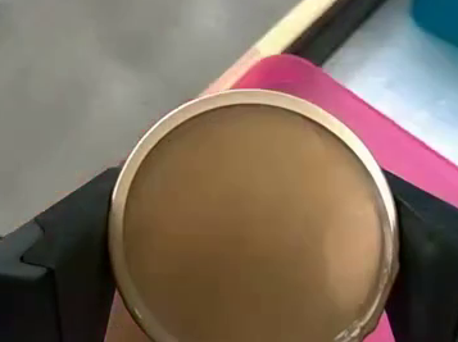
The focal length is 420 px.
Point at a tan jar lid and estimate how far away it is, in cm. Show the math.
Location: (254, 237)
Opposite edges: (110, 217), (394, 217)
Size in the image = 394 - 110 = 284 px
True size ≈ 5.7 cm
Depth = focal length × true size / size in the image = 420 × 5.7 / 284 = 8.4 cm
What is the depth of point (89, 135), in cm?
124.1
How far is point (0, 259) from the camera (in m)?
0.06
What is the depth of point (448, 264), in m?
0.07
